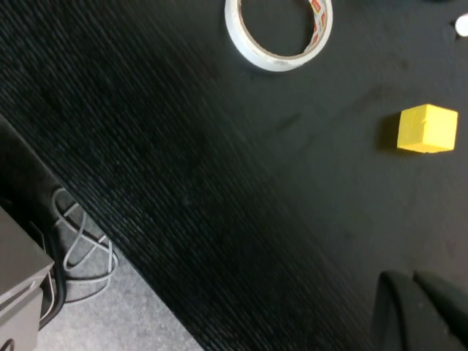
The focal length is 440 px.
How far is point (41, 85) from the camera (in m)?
0.332
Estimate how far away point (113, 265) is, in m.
1.135
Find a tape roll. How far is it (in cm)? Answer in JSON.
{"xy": [264, 58], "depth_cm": 38.2}
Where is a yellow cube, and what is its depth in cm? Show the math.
Location: (428, 126)
Opposite edges: (425, 152), (430, 104)
Size in the image = √((430 − 425)² + (152 − 104)²) = 48 px
Real size ≈ 4.6 cm
Distance = focal length × real size ÷ size in the image = 440 × 4.6 ÷ 48 = 42.2 cm
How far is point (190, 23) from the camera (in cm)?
37.3
